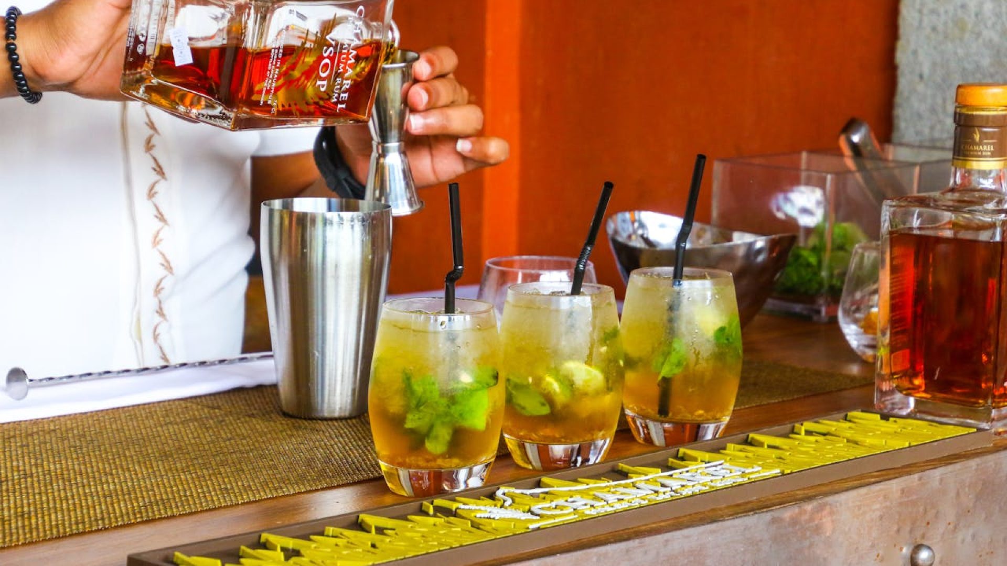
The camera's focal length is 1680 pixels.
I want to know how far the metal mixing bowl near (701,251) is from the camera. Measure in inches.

55.0 in

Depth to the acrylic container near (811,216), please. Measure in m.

1.579 m

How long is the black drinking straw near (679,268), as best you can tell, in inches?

6.7 in

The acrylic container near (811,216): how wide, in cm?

18.7 cm

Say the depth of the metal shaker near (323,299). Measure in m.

1.140 m

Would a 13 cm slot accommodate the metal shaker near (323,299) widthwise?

yes

